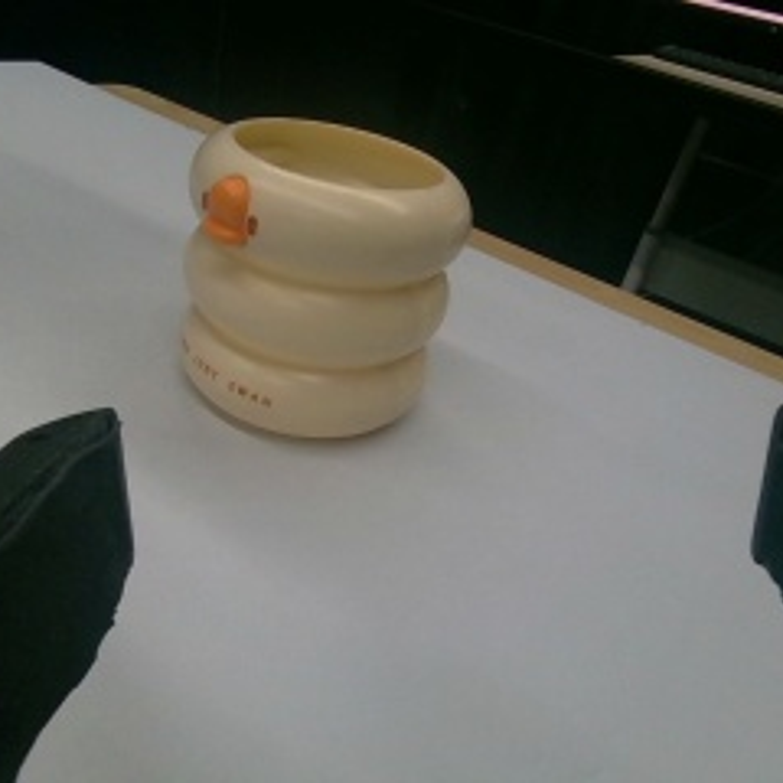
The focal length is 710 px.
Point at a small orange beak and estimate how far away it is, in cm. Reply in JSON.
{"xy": [230, 223], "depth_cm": 22.6}
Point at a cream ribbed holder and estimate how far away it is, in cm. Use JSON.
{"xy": [337, 216], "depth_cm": 22.2}
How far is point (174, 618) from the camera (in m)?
0.20
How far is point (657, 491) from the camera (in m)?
0.30
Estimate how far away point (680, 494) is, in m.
0.30
